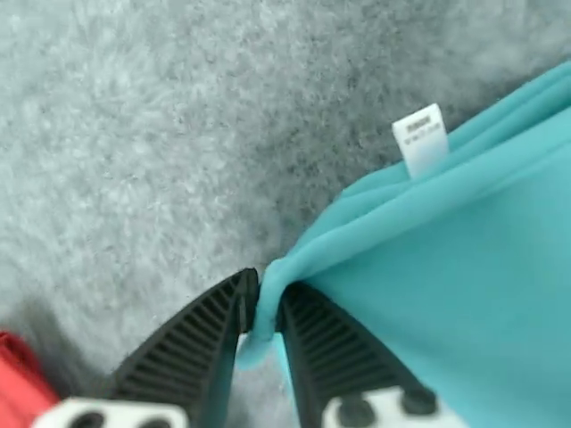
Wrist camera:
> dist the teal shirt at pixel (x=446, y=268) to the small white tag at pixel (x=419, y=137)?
4.1 centimetres.
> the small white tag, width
1.4 centimetres.
